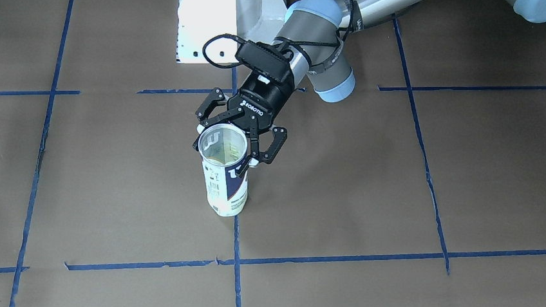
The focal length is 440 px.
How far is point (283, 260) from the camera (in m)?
0.839
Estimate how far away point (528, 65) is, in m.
1.069
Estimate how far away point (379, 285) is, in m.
0.829
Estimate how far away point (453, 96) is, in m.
1.018
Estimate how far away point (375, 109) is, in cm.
99.7
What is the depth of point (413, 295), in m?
0.821
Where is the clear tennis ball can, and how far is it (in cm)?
(223, 147), 76.0 cm
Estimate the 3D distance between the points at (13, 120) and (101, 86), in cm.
19.3
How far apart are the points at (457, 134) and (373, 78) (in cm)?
22.4
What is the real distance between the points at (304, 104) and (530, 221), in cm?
52.4
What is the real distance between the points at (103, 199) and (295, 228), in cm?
38.2
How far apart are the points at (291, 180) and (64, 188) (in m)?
0.453
